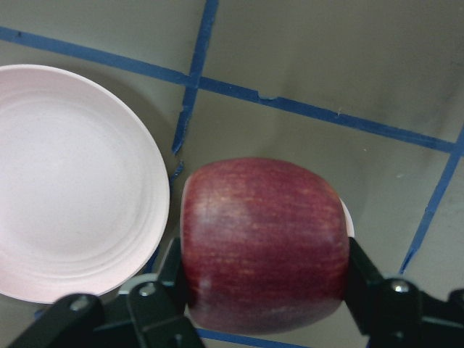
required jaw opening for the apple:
65mm
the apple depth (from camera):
120mm
